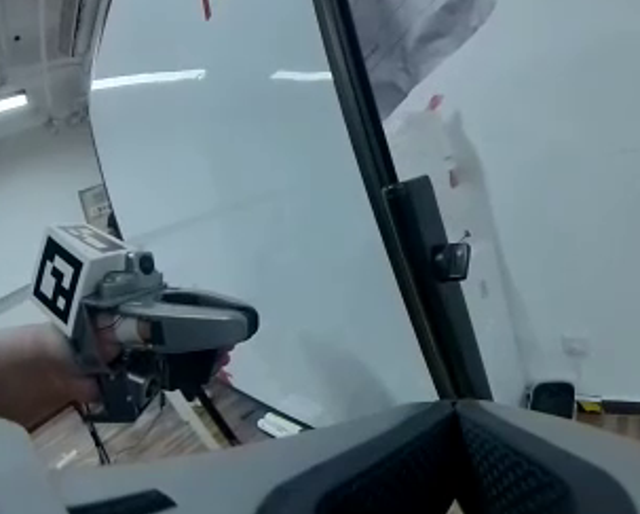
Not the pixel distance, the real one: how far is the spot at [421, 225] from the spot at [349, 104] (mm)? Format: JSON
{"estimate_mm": 92}

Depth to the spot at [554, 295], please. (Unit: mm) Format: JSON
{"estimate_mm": 910}

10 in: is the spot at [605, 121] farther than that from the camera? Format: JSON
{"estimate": true}

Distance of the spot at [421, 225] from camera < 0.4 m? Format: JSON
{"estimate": true}

